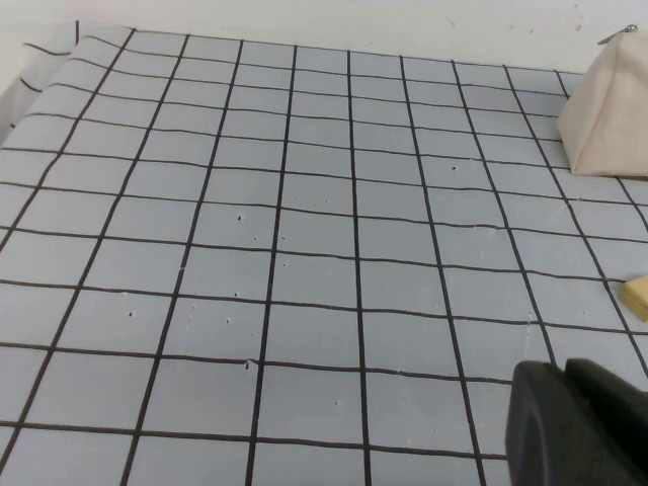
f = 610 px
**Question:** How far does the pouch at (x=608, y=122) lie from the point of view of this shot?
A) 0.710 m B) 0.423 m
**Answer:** B

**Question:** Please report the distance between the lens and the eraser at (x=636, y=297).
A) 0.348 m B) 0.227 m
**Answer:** A

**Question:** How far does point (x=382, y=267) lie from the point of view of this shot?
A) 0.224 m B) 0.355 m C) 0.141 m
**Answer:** B

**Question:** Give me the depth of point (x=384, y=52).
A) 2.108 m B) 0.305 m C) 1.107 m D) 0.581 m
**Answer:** D

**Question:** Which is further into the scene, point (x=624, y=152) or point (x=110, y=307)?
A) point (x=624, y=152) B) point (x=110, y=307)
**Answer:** A

